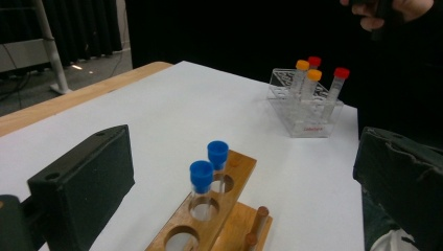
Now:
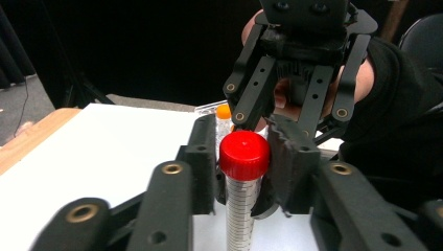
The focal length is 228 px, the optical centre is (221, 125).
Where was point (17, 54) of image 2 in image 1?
[112, 32]
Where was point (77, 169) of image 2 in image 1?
[175, 94]
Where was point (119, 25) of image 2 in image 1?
[206, 17]
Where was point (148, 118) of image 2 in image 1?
[227, 79]
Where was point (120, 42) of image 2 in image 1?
[202, 31]
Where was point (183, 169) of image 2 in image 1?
on the gripper
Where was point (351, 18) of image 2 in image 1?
moved
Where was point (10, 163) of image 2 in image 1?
[128, 83]
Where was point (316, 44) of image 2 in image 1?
out of view
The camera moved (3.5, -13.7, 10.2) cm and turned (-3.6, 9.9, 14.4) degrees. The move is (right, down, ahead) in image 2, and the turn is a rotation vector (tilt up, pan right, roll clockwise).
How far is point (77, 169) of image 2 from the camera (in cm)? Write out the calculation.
In image 1: (175, 94)
Lens distortion: small
Corrected for the turn = (175, 94) rotated by (3.6, -9.9, -14.4) degrees = (123, 96)
Shift in y = 96 - 169 = -73 px
Pixels from centre = 96 - 125 = -29 px
Depth = (focal length * move down - pixels from centre * move ahead) / shift = (228 * (-13.7) - (-29) * 10.2) / (-73) = (-3123.6 - (-295.8)) / (-73) = -2827.8 / (-73) = 38.7 cm
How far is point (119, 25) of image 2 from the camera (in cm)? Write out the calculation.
In image 1: (206, 17)
Lens distortion: small
Corrected for the turn = (206, 17) rotated by (3.6, -9.9, -14.4) degrees = (134, 7)
Shift in y = 7 - 25 = -18 px
Pixels from centre = 7 - 125 = -118 px
Depth = (focal length * move down - pixels from centre * move ahead) / shift = (228 * (-13.7) - (-118) * 10.2) / (-18) = (-3123.6 - (-1203.6)) / (-18) = -1920 / (-18) = 106.7 cm
